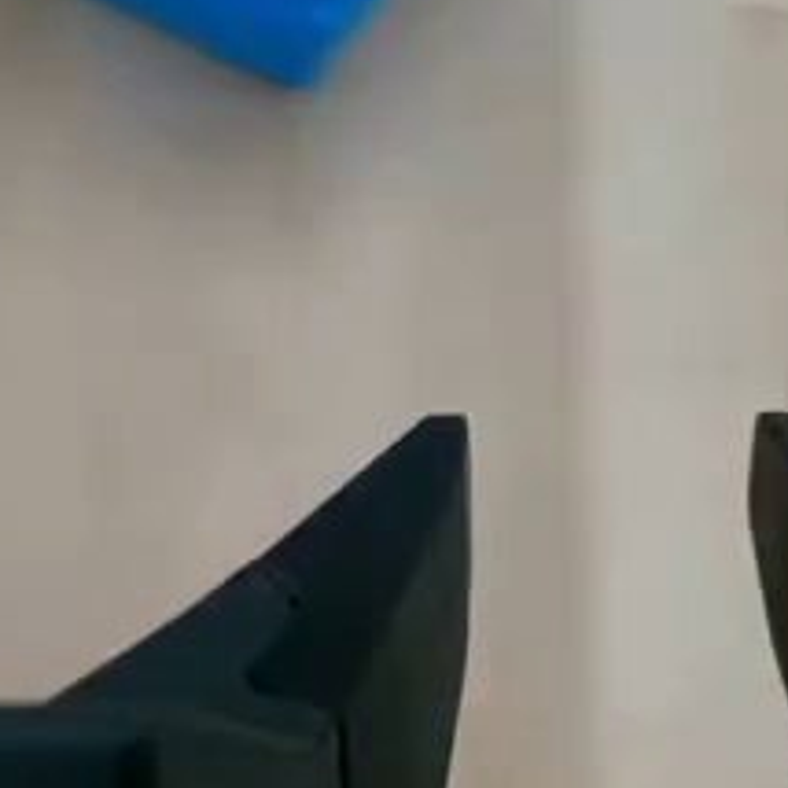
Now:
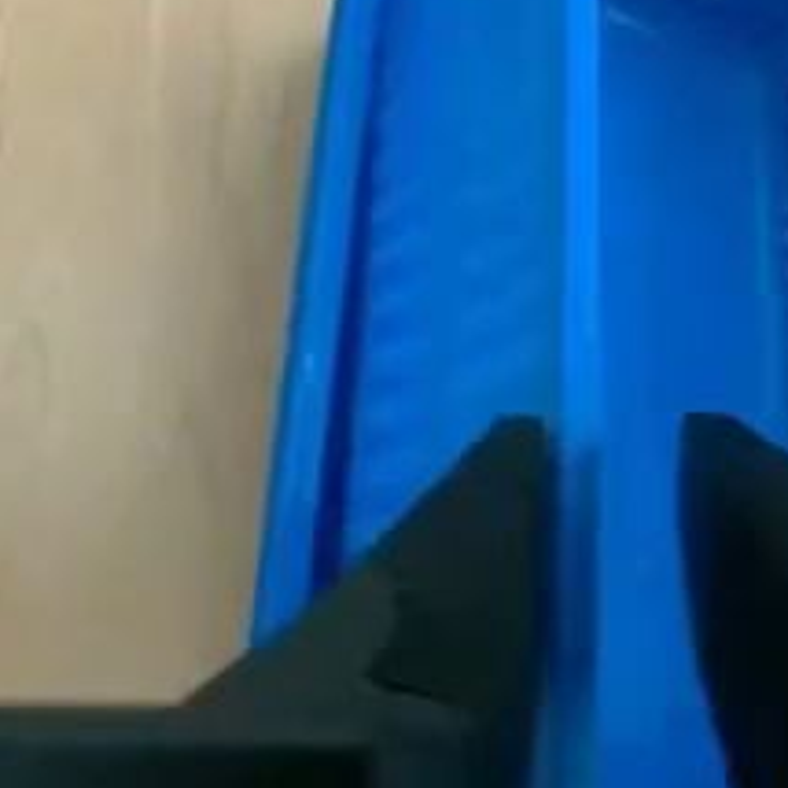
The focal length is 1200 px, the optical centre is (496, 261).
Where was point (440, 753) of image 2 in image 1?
on the gripper
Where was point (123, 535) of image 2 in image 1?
out of view
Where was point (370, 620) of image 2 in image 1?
on the gripper
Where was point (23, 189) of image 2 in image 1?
out of view
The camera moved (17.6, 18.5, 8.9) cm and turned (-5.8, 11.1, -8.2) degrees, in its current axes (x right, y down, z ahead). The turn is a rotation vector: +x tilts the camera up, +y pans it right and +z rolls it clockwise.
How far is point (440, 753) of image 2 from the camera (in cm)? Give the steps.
Same point in image 1: it moves with the camera, so can't triangulate
Depth: about 4.5 cm
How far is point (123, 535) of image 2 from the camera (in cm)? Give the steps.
Same point in image 1: out of view, so can't triangulate
Depth: about 19.4 cm
